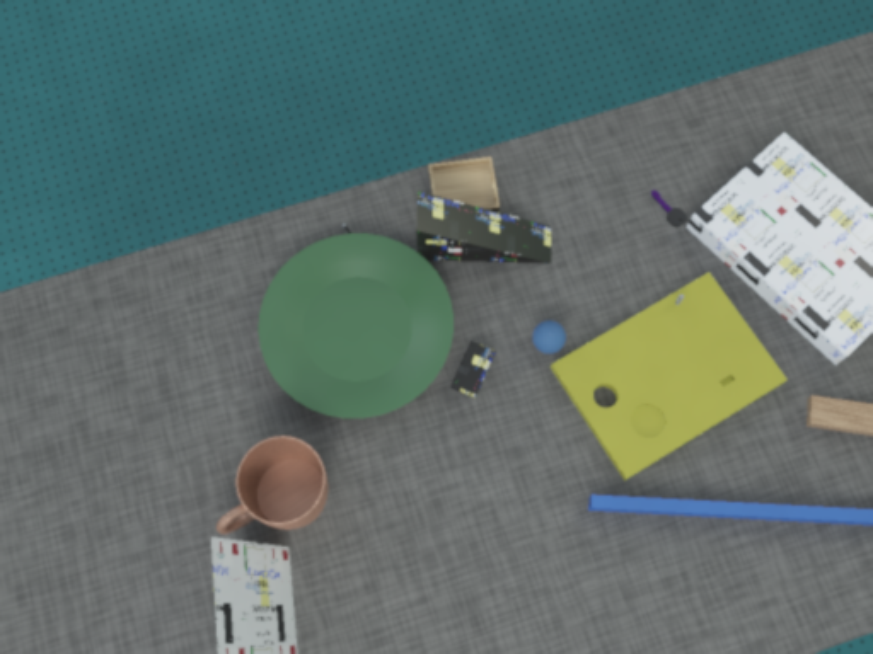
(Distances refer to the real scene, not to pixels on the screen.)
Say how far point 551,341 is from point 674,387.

5.3 inches.

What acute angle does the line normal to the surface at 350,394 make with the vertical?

22°.

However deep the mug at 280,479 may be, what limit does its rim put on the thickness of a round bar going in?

3.2 inches.

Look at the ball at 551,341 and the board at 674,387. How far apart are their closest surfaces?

0.3 inches.

